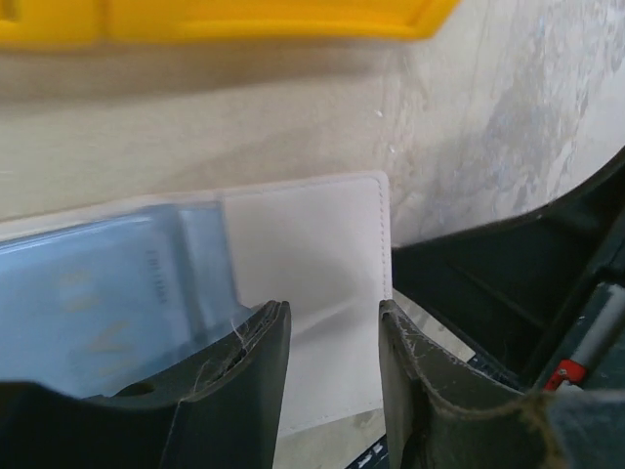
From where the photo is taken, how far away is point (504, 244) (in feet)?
0.512

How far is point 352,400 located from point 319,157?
105 mm

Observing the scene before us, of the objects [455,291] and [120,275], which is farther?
[455,291]

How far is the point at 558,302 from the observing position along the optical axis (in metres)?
0.142

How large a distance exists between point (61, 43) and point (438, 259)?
14.3 cm

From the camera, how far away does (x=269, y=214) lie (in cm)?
15.1

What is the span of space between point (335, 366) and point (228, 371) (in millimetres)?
97

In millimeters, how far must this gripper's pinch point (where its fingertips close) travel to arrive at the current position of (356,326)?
29

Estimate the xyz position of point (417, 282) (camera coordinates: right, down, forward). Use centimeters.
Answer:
(4.6, 2.1, 18.1)

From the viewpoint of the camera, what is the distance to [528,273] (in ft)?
0.493

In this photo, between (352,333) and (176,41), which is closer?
(176,41)

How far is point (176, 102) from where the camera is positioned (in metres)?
0.143

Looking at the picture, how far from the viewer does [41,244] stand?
125mm

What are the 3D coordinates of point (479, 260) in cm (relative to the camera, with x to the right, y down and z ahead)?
(6.7, 1.0, 16.3)

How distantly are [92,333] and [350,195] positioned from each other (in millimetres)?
97

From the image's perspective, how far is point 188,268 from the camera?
0.144 meters

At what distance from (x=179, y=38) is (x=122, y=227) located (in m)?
0.059

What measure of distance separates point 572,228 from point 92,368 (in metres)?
0.164

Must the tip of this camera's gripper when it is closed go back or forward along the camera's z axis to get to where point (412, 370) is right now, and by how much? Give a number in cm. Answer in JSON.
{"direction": "back", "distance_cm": 6.7}

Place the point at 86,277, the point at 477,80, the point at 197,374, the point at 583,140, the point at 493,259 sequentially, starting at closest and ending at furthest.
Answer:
the point at 197,374
the point at 86,277
the point at 493,259
the point at 477,80
the point at 583,140

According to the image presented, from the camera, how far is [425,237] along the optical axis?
23.0 centimetres

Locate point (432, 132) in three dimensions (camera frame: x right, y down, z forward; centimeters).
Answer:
(6.4, -5.4, 21.8)

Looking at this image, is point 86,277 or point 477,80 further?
point 477,80

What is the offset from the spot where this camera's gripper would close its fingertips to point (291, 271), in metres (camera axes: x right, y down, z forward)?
(-0.015, -0.013, 0.010)

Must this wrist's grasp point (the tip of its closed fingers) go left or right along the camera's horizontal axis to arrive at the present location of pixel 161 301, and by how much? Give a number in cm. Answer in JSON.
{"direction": "left", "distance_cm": 5.6}

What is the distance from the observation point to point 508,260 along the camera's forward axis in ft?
0.509

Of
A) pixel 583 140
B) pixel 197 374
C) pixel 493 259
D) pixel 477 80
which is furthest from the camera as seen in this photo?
pixel 583 140
